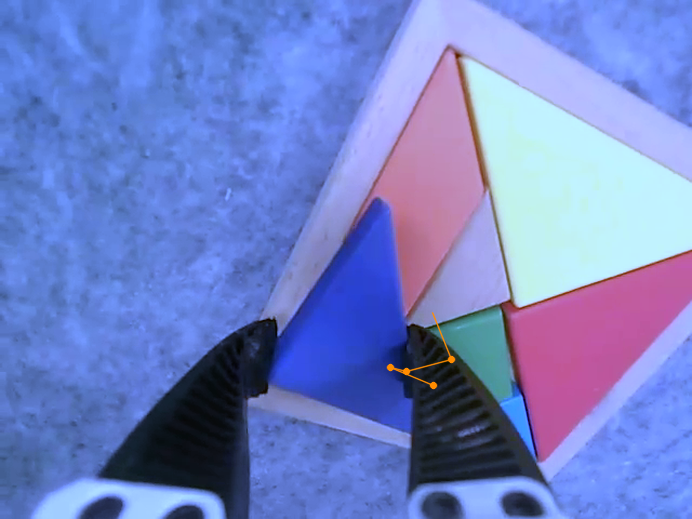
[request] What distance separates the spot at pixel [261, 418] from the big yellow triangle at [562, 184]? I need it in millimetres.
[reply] 122
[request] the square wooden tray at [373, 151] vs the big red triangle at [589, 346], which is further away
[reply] big red triangle
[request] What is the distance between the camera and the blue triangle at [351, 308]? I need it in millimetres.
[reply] 114
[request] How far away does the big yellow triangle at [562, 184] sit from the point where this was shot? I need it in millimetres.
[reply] 129
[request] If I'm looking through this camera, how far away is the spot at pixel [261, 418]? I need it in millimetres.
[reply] 171
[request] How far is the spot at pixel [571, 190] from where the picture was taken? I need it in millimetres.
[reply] 131
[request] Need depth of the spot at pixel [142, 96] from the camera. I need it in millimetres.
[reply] 108
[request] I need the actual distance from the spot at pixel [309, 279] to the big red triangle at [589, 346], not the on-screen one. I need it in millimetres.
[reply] 95
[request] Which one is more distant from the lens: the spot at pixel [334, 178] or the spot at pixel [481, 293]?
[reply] spot at pixel [481, 293]
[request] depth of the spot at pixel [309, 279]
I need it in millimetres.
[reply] 132
